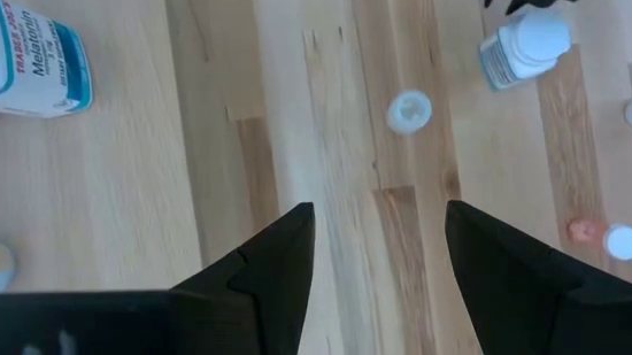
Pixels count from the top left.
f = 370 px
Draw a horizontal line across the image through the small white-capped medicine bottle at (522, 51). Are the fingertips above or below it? The fingertips appear below the small white-capped medicine bottle at (522, 51) in the image.
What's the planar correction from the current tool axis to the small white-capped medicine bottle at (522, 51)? 123 mm to the right and 33 mm up, then it's aligned.
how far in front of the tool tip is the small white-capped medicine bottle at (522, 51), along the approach 195 mm.
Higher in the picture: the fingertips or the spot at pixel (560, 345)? In the picture, the fingertips appear higher than the spot at pixel (560, 345).
